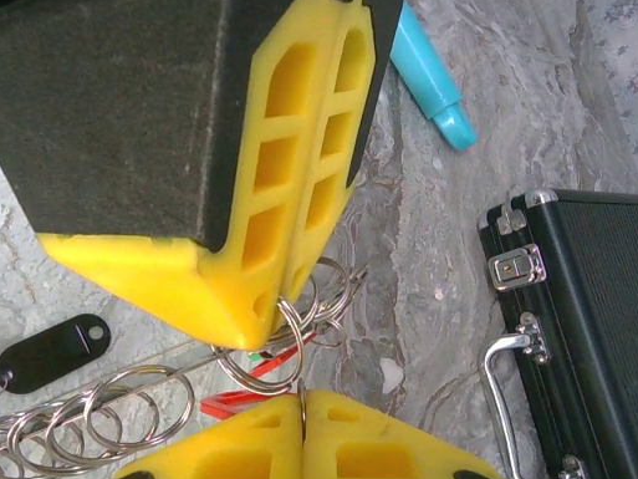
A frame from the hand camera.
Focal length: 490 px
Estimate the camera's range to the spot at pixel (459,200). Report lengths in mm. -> Estimated at 396 mm.
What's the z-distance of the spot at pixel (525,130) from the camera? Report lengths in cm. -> Somewhere near 48.5 cm.
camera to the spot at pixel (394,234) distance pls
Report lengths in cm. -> Somewhere near 34.6 cm.
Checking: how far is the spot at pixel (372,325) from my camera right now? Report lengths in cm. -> I'd estimate 30.9 cm.
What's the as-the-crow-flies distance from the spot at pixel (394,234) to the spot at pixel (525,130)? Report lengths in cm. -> About 23.0 cm, straight-line.
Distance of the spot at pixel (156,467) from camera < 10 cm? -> Yes
